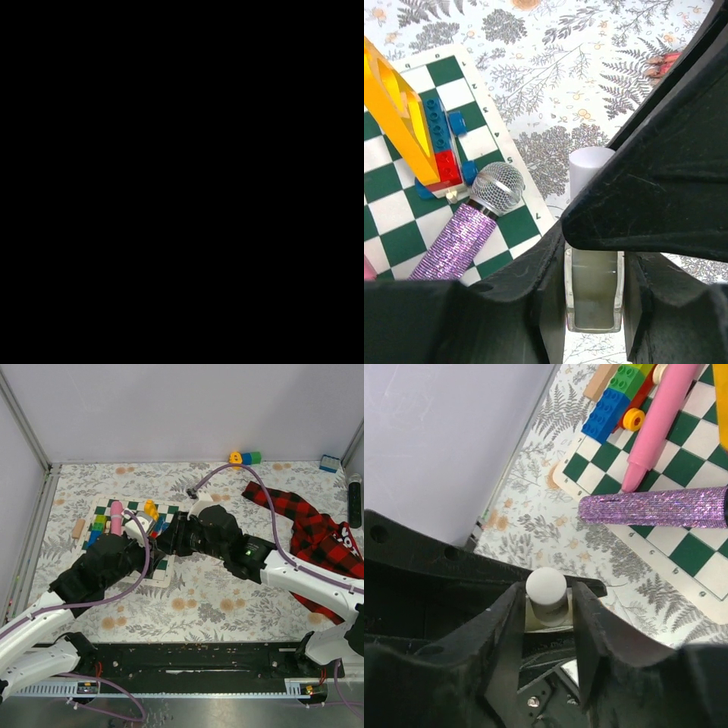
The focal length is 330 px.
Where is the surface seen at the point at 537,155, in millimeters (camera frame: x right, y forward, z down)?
(-9, 396, -32)

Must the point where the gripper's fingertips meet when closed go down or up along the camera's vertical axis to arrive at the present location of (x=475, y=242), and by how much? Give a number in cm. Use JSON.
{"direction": "down", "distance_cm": 3.7}

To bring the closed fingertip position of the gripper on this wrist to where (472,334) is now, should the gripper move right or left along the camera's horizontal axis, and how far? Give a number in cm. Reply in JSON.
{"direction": "left", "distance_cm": 3.2}

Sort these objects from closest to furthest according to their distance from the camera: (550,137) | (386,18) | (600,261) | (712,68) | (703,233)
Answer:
1. (712,68)
2. (703,233)
3. (600,261)
4. (550,137)
5. (386,18)

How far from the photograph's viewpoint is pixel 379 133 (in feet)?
1.336

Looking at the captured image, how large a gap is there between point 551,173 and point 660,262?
0.300 meters

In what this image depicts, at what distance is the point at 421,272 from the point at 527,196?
129 millimetres

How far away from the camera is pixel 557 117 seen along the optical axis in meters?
0.411

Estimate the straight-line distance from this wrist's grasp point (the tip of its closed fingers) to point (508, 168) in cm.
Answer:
20.7

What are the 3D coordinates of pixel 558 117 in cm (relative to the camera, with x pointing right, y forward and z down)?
(1.7, 41.2, -8.1)

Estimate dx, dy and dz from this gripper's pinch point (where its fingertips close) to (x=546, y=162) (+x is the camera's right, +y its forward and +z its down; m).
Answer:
(-0.021, 0.245, -0.044)

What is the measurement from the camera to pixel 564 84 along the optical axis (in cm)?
42.8

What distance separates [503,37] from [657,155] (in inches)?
16.98

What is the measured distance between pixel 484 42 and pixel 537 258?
0.419m

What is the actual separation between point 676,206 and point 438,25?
0.472 meters

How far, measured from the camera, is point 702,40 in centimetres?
8.6

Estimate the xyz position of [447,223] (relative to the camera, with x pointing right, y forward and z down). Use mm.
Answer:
(-94, 336, 40)

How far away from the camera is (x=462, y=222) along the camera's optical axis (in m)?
0.325

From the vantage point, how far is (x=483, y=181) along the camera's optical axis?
0.334 metres

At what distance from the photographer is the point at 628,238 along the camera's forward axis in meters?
0.089

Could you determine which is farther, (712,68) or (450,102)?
(450,102)

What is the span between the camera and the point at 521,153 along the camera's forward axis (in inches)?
15.61

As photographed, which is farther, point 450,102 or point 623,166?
point 450,102

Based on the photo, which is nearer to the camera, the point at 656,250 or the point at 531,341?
the point at 531,341

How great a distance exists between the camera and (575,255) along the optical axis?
4.27 inches

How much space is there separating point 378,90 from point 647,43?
0.357 meters

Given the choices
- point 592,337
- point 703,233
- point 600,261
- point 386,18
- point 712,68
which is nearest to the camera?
point 712,68
